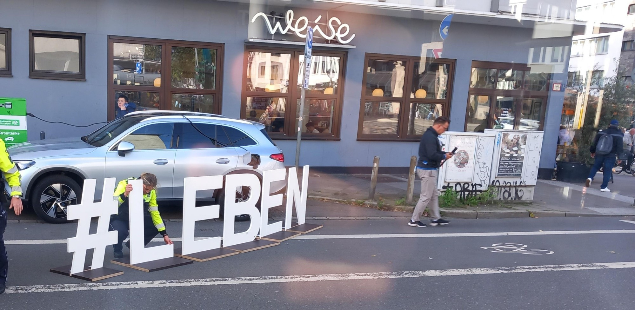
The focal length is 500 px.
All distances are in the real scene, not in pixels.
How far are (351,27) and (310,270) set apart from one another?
828 centimetres

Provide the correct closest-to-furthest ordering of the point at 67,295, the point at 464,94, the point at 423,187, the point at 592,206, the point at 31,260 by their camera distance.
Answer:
the point at 67,295, the point at 31,260, the point at 423,187, the point at 592,206, the point at 464,94

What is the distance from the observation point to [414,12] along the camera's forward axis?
1235 cm

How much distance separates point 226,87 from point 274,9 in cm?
218

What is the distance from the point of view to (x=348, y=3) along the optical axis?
37.6 feet

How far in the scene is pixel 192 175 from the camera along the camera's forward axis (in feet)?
25.6

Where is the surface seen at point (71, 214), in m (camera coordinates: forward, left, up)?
(4.94, 2.42, -0.58)

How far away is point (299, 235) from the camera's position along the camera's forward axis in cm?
739

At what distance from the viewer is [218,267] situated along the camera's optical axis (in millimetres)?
5809

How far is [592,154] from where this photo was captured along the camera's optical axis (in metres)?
14.1

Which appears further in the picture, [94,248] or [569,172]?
[569,172]

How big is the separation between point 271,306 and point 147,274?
1.54 metres

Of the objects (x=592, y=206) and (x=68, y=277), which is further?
(x=592, y=206)

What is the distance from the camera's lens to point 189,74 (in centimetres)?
1192

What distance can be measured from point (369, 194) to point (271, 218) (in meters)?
2.58

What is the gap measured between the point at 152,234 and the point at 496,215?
6.65 m

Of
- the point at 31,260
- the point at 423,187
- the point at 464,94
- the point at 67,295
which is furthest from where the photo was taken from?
the point at 464,94

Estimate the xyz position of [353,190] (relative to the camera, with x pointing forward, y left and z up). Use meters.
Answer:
(11.09, -0.79, -0.78)

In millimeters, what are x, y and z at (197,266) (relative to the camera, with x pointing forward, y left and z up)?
(5781, 1384, -1284)

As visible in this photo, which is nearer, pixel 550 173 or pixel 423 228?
pixel 423 228

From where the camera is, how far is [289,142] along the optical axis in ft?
41.6

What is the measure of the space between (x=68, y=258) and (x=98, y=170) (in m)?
1.83

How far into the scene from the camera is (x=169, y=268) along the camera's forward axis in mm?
5637
